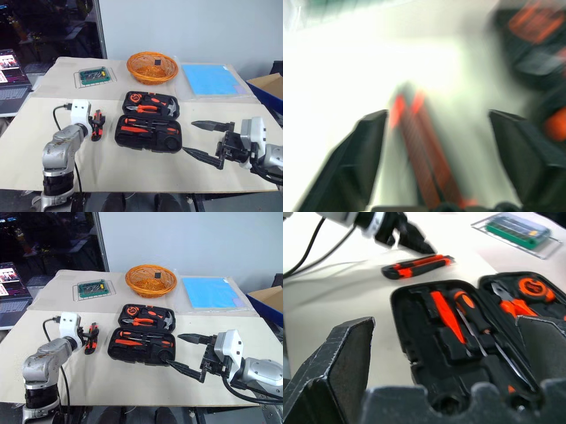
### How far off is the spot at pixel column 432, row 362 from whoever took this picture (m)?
0.267

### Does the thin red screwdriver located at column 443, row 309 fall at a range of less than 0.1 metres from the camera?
no

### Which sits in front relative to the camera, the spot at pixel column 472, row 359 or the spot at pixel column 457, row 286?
spot at pixel column 472, row 359

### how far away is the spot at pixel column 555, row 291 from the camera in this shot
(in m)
0.382

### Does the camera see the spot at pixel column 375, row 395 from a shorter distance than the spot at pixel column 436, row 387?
yes

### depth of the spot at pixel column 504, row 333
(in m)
0.301

